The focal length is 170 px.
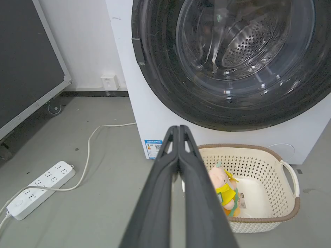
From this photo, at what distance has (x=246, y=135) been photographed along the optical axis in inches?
21.56

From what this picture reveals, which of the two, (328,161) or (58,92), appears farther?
(58,92)

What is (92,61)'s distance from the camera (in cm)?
109.5

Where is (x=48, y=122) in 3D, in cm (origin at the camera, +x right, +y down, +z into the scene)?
(-70.6, -1.1, 110.2)

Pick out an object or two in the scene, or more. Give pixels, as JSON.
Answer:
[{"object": "basket", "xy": [286, 209]}]

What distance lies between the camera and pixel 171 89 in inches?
17.90

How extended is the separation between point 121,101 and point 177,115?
73.9 centimetres

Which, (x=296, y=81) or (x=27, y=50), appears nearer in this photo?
(x=296, y=81)

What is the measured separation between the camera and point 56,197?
687 millimetres

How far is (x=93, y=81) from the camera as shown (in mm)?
1197

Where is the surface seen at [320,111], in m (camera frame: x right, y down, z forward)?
(0.449, -0.036, 0.444)

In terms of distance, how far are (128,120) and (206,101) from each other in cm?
62.9

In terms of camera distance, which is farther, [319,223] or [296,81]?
[319,223]

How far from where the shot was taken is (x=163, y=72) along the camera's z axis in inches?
17.12

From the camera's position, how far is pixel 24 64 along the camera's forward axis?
2.785 ft

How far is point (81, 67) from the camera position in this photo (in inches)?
44.83

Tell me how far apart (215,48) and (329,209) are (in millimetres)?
631

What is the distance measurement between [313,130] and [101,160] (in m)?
0.82
